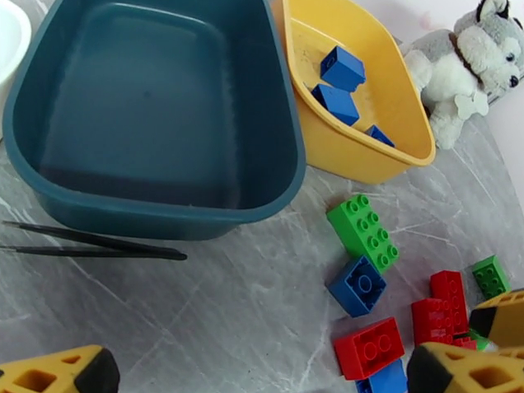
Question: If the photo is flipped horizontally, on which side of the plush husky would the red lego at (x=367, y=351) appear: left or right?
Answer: right

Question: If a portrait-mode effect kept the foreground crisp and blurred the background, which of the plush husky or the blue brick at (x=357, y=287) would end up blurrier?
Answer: the plush husky

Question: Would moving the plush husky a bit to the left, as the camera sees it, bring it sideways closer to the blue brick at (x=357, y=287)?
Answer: yes

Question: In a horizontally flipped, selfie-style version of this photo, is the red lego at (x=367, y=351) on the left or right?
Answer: left

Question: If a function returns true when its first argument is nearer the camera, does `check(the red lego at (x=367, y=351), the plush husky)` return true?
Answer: yes

